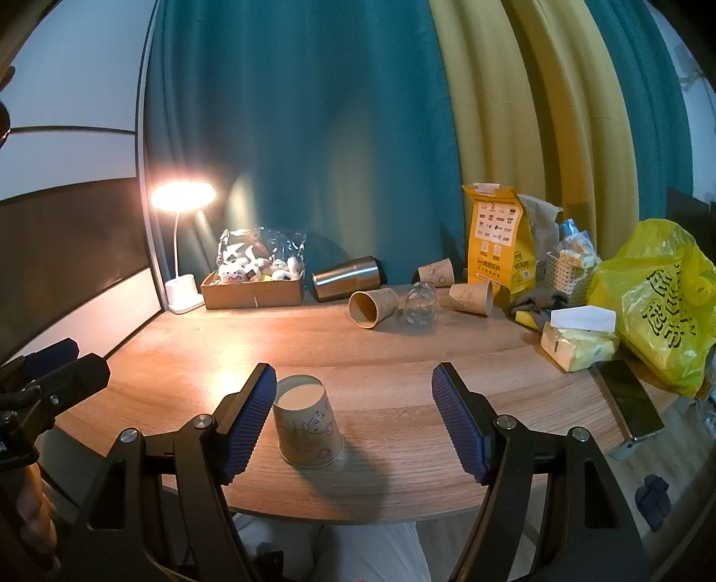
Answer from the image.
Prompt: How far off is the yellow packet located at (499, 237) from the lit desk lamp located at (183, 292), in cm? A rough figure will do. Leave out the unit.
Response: 77

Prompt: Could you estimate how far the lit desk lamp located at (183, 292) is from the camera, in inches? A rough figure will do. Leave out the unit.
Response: 25

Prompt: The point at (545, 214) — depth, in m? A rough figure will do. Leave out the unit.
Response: 0.48

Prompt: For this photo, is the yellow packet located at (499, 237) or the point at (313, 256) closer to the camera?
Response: yellow packet located at (499, 237)

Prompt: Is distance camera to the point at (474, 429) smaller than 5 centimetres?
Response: No

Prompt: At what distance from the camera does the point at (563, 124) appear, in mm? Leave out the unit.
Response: 457

